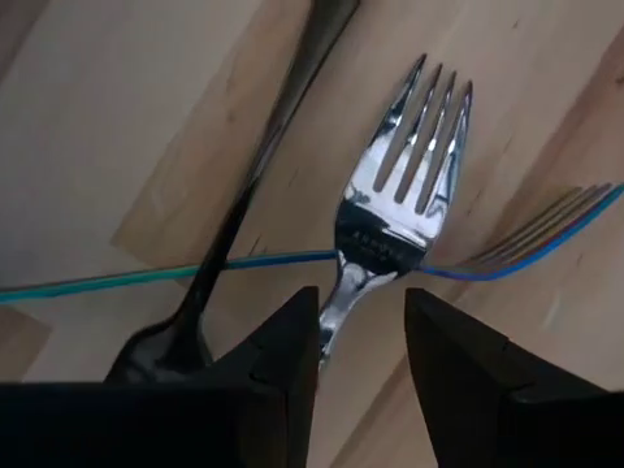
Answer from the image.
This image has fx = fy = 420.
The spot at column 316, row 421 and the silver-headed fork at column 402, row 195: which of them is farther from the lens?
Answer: The spot at column 316, row 421.
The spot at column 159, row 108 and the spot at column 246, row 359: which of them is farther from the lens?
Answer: The spot at column 159, row 108.
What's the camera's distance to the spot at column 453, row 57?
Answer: Roughly 12.4 centimetres.
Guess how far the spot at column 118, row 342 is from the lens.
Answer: Roughly 12.3 centimetres.
